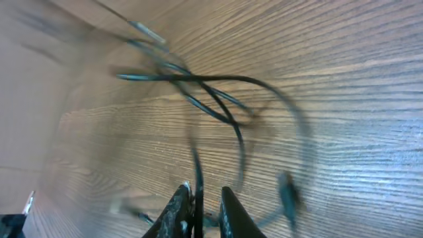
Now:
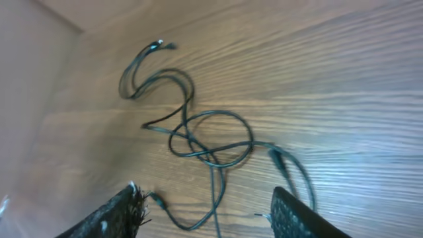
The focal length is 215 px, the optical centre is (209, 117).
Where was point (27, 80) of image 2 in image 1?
[42, 81]
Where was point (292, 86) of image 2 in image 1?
[306, 59]
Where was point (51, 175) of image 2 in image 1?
[64, 174]
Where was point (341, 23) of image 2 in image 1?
out of view
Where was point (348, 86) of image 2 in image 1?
[390, 50]
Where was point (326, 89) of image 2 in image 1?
[354, 58]
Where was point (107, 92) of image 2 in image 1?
[110, 87]
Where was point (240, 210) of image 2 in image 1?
hidden
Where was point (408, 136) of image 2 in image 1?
out of view
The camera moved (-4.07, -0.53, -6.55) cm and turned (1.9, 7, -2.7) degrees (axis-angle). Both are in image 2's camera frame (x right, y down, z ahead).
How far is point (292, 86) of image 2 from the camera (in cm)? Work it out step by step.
In image 1: (306, 59)
Lens distortion: small
Without the rotation = (306, 59) rotated by (-1.9, -7, 2.7) degrees = (278, 73)
Shift in x = 278 - 292 = -14 px
Pixels from centre = 278 - 209 = 69 px
Depth = (focal length * move right - pixels from centre * move ahead) / shift = (215 * (-4.07) - 69 * (-6.55)) / (-14) = (-875.05 - (-451.95)) / (-14) = -423.1 / (-14) = 30.2 cm
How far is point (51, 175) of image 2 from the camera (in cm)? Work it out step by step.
In image 1: (64, 174)
Lens distortion: small
Without the rotation = (64, 174) rotated by (-1.9, -7, 2.7) degrees = (17, 179)
Shift in x = 17 - 51 = -34 px
Pixels from centre = 17 - 209 = -192 px
Depth = (focal length * move right - pixels from centre * move ahead) / shift = (215 * (-4.07) - (-192) * (-6.55)) / (-34) = (-875.05 - 1257.6) / (-34) = -2132.65 / (-34) = 62.7 cm
